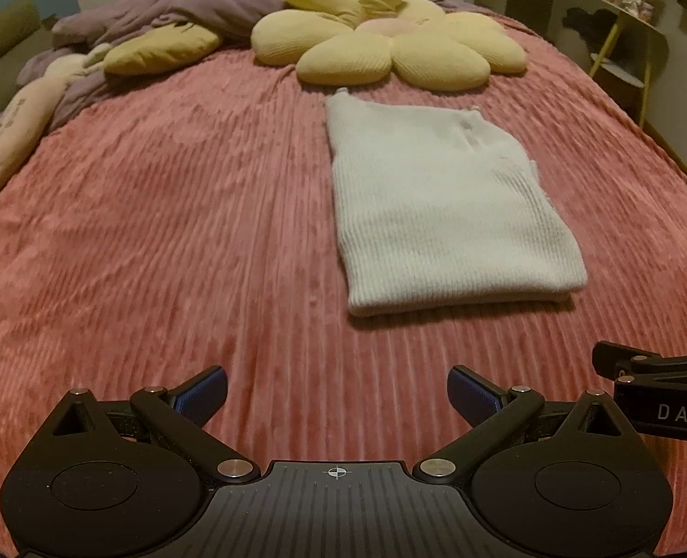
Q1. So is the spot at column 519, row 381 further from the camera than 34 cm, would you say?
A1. No.

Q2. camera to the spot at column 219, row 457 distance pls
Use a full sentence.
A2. The z-distance from the camera to the spot at column 219, row 457 is 6.3 cm.

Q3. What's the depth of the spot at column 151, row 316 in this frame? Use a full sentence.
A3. From where the picture was taken, the spot at column 151, row 316 is about 26.4 cm away.

